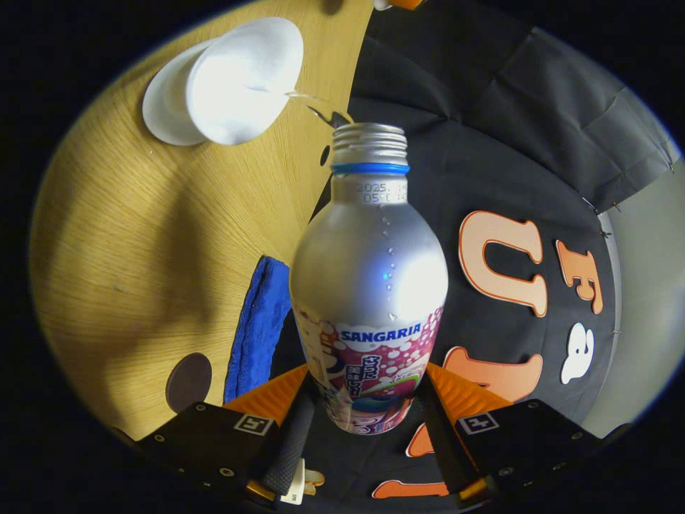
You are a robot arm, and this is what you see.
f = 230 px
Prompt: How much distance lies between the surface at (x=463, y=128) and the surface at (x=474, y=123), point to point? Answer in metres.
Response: That's roughly 0.048 m.

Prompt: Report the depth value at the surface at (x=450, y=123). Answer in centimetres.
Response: Estimated at 48.1 cm.

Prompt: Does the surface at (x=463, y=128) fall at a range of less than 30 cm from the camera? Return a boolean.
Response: false

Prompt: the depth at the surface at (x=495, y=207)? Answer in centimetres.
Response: 49.2 cm.

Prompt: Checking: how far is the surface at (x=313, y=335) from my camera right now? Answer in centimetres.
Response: It's roughly 7.2 cm from the lens.

